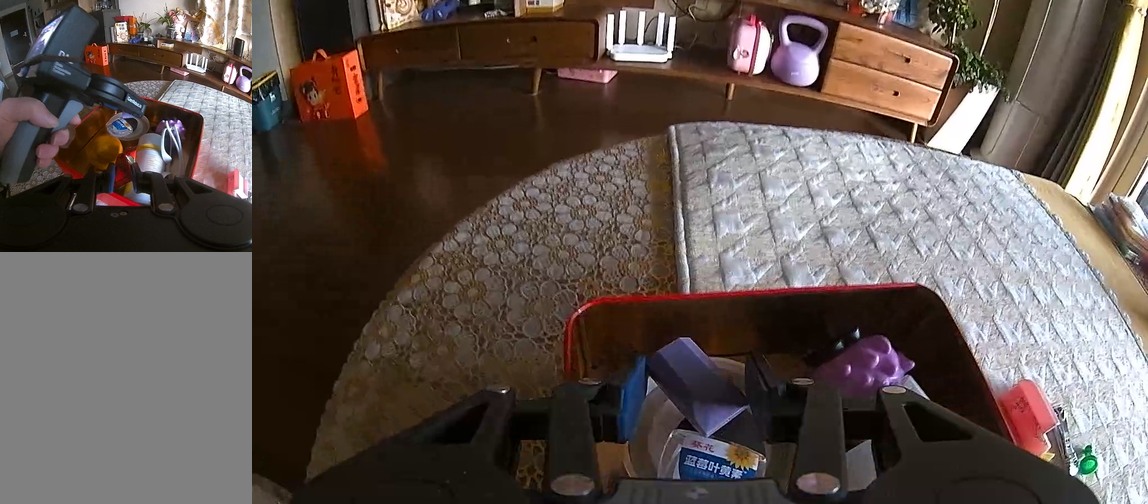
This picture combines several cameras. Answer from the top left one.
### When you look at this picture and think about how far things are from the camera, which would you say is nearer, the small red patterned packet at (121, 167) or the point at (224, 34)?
The small red patterned packet at (121, 167) is nearer.

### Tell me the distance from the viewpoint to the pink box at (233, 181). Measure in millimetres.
Around 170 millimetres.

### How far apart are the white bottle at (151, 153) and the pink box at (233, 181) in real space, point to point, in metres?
They're about 0.149 metres apart.

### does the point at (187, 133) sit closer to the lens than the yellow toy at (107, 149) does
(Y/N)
N

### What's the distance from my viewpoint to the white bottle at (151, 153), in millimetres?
Maybe 185 millimetres.

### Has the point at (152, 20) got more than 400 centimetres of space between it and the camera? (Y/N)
N

